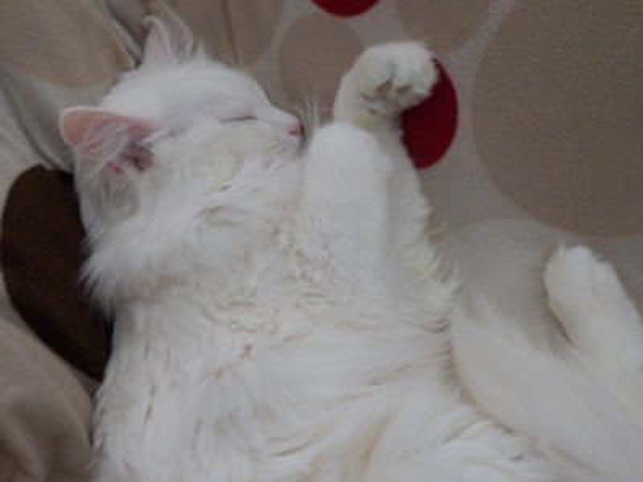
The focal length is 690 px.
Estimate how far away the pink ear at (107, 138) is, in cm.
46.0
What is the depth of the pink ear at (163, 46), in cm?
50.0
